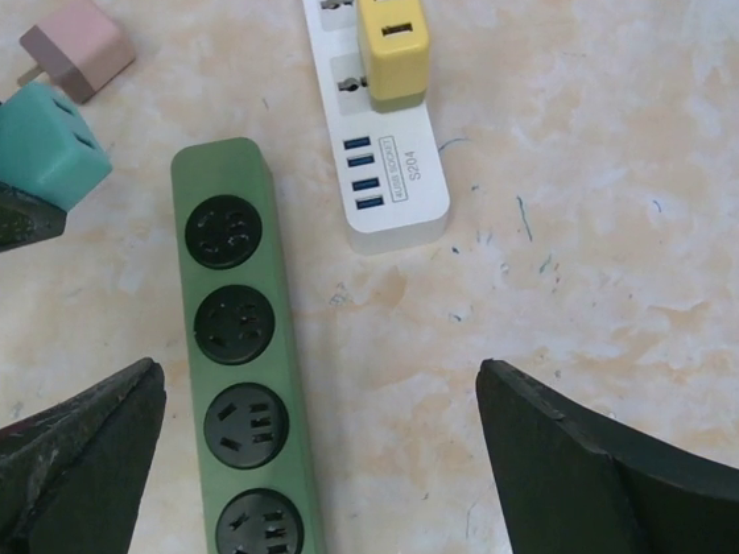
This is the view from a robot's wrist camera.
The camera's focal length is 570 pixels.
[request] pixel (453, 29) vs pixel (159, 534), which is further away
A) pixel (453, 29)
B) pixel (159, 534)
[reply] A) pixel (453, 29)
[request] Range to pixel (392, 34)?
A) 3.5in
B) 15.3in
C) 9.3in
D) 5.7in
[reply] C) 9.3in
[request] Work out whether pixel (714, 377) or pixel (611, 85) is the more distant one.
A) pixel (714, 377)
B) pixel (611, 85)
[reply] B) pixel (611, 85)
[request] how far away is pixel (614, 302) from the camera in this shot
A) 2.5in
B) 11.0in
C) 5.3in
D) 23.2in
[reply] B) 11.0in
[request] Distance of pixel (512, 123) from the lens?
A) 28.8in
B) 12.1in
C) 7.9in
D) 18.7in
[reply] B) 12.1in
